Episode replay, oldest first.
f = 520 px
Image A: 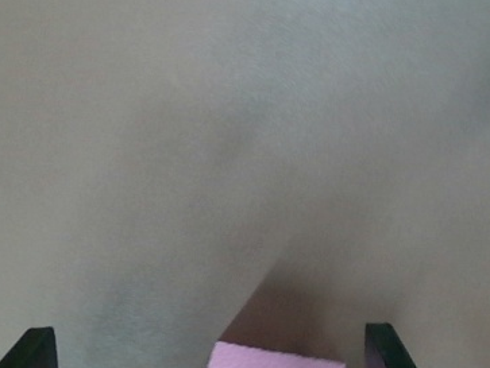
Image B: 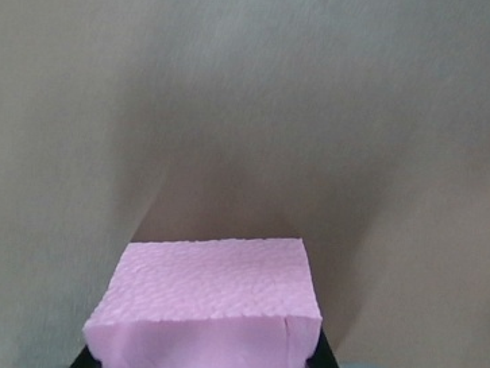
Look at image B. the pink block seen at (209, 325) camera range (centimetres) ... 12.7
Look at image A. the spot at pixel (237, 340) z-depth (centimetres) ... 24.8
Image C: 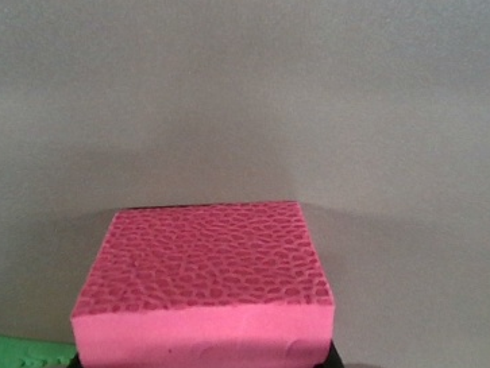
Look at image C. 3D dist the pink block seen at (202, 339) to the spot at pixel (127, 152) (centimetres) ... 6.8
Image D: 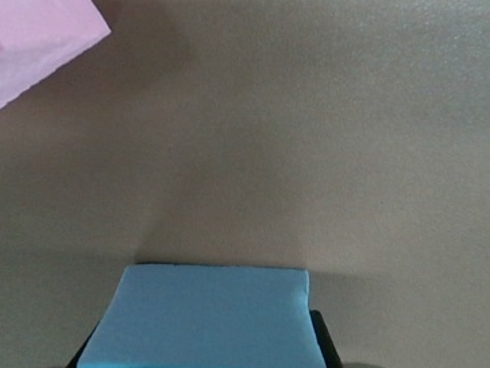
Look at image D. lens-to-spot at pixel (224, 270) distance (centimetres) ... 17.0
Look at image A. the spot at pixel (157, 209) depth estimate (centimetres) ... 24.0
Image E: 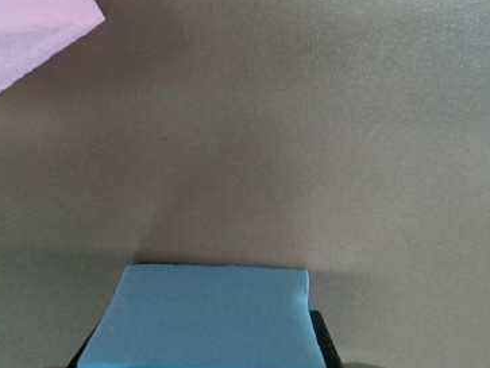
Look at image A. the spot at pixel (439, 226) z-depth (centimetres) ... 23.0
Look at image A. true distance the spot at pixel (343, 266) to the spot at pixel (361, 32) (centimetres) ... 10.3
